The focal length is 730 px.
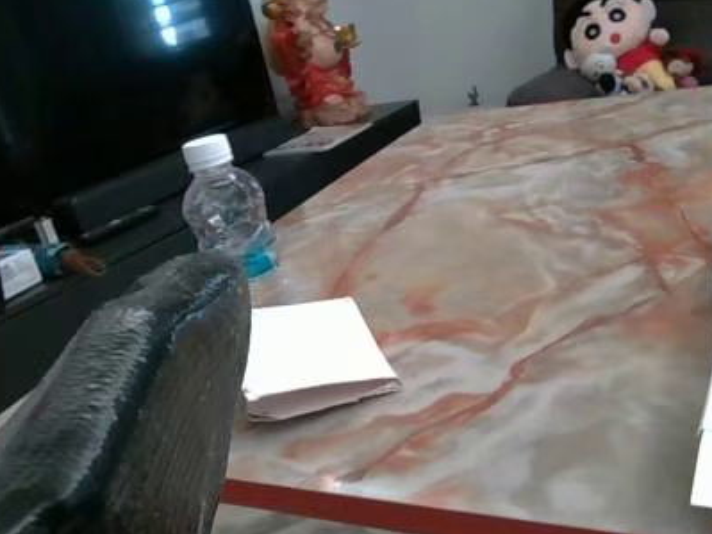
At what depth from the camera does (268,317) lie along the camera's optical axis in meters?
0.457

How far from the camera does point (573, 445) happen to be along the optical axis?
31.4 cm

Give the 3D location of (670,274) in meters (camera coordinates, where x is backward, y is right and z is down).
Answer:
(-0.454, 0.201, 0.005)

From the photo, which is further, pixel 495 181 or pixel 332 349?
pixel 495 181

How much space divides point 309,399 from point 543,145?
54.9 cm

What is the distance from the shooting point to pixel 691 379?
0.343m

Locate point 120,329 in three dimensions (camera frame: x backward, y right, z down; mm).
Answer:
(-70, -22, 6)

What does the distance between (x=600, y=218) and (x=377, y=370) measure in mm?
275

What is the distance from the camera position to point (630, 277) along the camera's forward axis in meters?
0.460

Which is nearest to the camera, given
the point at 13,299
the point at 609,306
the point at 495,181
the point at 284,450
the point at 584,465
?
the point at 584,465

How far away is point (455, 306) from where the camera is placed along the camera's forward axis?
47.4 centimetres

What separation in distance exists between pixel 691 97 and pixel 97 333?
974 mm

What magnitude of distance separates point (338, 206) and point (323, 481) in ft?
1.523

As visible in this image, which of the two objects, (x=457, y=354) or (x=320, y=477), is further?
(x=457, y=354)

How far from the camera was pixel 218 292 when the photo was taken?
0.278 feet

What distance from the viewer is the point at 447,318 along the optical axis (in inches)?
18.08

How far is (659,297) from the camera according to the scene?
0.429 meters

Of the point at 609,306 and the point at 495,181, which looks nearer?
the point at 609,306

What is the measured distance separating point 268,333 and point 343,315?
5.1cm

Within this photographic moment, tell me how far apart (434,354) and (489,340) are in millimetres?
34

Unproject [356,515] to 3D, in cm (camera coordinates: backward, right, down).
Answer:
(-31.6, 0.0, 11.0)

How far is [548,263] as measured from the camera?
0.508 metres

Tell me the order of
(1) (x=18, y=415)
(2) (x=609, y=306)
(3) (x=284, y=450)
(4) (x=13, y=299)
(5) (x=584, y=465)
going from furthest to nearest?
(4) (x=13, y=299) > (2) (x=609, y=306) > (3) (x=284, y=450) > (5) (x=584, y=465) > (1) (x=18, y=415)
